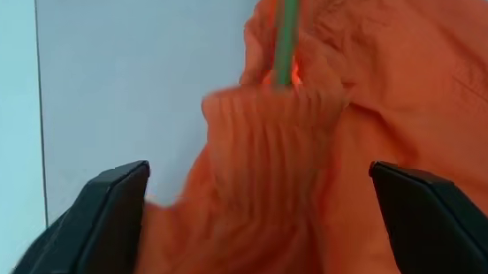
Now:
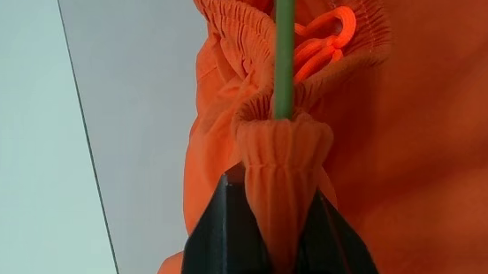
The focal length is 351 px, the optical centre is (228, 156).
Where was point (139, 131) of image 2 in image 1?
[106, 124]
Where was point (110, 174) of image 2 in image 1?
[61, 164]
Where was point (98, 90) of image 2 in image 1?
[64, 73]
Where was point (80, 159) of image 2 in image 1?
[24, 143]
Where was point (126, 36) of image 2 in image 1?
[110, 27]
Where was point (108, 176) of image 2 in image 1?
[57, 166]
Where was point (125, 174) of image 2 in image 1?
[79, 167]
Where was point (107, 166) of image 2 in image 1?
[58, 155]
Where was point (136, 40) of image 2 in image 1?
[120, 33]
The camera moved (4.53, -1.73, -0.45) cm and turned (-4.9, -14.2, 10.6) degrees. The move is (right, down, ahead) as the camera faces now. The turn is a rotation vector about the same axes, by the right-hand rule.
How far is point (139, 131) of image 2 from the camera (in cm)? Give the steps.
In image 1: (106, 124)
Lens distortion: small
With the camera's turn undone = (106, 124) rotated by (4.9, 14.2, -10.6) degrees = (190, 110)
Shift in x = 190 - 139 = 51 px
Pixels from centre = 190 - 228 = -38 px
Depth = (focal length · move right - pixels from centre · move ahead) / shift = (351 · 4.53 - (-38) · (-0.45)) / 51 = (1590.03 - 17.1) / 51 = 1572.93 / 51 = 30.8 cm
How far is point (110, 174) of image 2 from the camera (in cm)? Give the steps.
In image 1: (61, 164)
Lens distortion: small
With the camera's turn undone = (61, 164) rotated by (4.9, 14.2, -10.6) degrees = (159, 155)
Shift in x = 159 - 110 = 49 px
Pixels from centre = 159 - 228 = -69 px
Depth = (focal length · move right - pixels from centre · move ahead) / shift = (351 · 4.53 - (-69) · (-0.45)) / 49 = (1590.03 - 31.05) / 49 = 1558.98 / 49 = 31.8 cm
